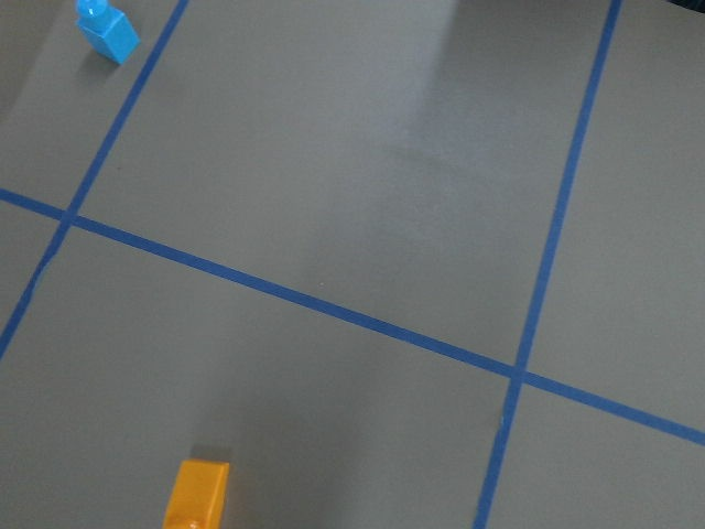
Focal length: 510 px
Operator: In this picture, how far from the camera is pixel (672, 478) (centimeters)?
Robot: 39
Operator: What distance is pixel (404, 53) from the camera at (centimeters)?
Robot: 49
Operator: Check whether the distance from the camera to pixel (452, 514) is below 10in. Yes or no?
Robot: no
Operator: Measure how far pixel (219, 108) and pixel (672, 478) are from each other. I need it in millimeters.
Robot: 489
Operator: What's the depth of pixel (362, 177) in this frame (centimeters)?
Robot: 45
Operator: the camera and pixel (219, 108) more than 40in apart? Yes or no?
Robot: no
